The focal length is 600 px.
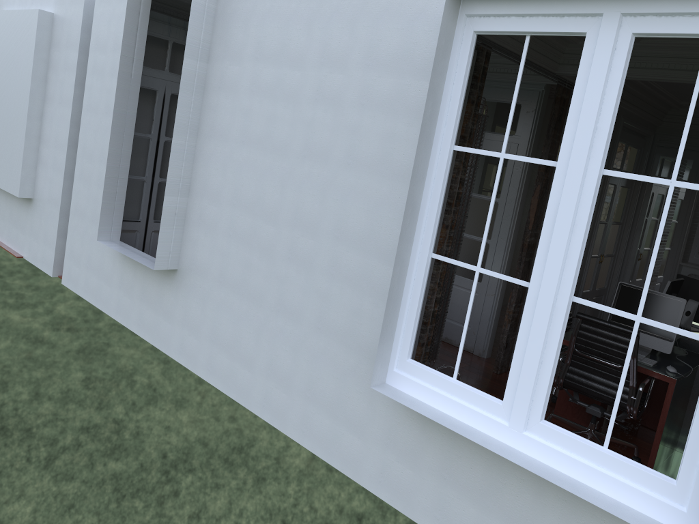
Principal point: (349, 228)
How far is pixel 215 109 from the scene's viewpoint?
14.6 ft

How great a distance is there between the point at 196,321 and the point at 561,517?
2.87 metres

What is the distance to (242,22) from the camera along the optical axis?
14.0ft

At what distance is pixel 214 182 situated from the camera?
4.43 metres

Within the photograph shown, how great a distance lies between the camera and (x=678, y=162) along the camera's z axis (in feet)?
7.59

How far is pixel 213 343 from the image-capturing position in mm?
4410

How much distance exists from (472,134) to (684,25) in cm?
235

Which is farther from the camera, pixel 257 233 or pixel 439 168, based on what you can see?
pixel 257 233

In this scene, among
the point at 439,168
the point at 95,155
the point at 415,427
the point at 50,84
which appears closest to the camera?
the point at 439,168

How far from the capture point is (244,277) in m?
4.19

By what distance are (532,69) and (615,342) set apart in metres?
2.22

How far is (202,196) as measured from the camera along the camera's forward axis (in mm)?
4534

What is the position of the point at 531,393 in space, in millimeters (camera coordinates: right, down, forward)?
(797, 724, 2648)

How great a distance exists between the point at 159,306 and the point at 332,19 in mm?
2679

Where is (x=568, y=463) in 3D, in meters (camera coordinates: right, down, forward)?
(0.92, 0.99, 2.53)

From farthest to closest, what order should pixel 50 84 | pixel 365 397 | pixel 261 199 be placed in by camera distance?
pixel 50 84 → pixel 261 199 → pixel 365 397

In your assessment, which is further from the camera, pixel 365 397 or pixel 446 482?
pixel 365 397

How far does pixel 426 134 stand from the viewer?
296cm

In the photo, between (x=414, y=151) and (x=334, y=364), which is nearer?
(x=414, y=151)

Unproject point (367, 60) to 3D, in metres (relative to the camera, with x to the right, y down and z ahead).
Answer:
(0.10, -0.97, 3.48)

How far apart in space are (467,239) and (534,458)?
12.5ft

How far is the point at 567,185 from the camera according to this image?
8.40ft

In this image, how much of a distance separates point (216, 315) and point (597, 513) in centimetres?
277
